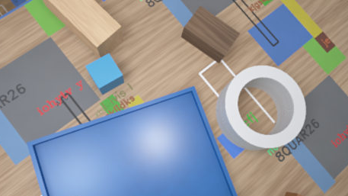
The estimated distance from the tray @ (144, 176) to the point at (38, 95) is 18 cm.
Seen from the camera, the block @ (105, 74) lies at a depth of 37 cm.
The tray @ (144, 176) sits 38 cm from the camera.
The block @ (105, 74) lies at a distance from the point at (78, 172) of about 13 cm.
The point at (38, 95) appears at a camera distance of 39 cm.
